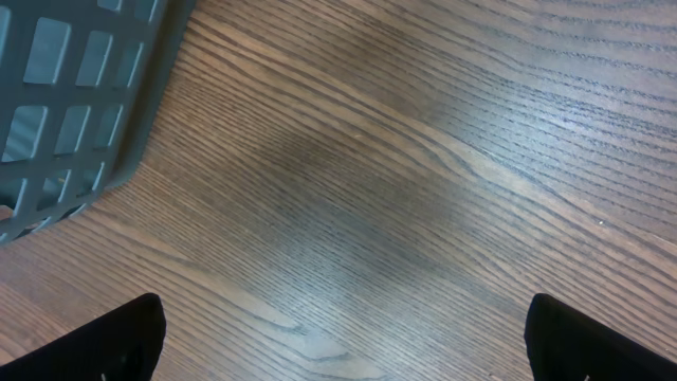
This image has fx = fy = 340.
> fingers -> the grey plastic basket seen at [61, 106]: lateral, vertical, depth?
Left 0.125 m, then up 0.039 m, then forward 0.083 m
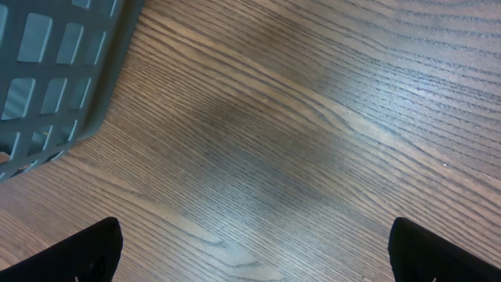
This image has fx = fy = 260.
> fingers -> the grey plastic basket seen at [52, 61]: lateral, vertical, depth?
Left 0.120 m, then up 0.049 m, then forward 0.087 m
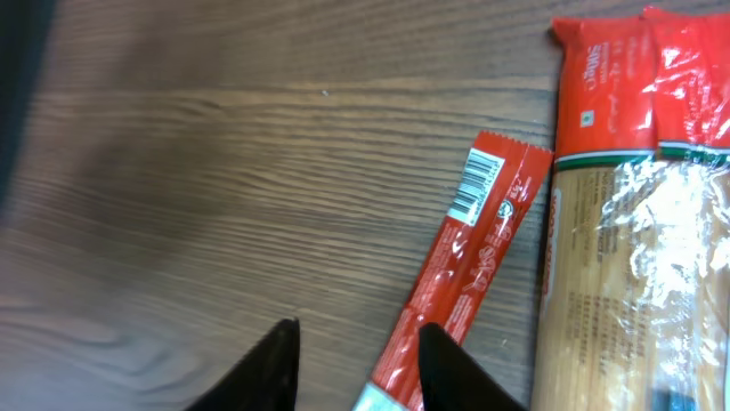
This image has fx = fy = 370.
> fingers -> the thin red packet seen at [508, 164]: lateral, vertical, depth?
Right 0.063 m, then up 0.020 m, then forward 0.081 m
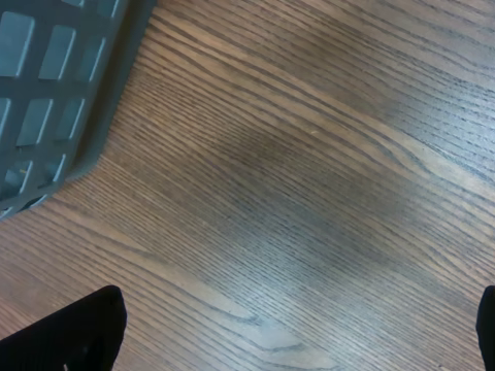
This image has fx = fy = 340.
> fingers -> the grey plastic basket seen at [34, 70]: lateral, vertical, depth?
Left 0.118 m, then up 0.054 m, then forward 0.086 m
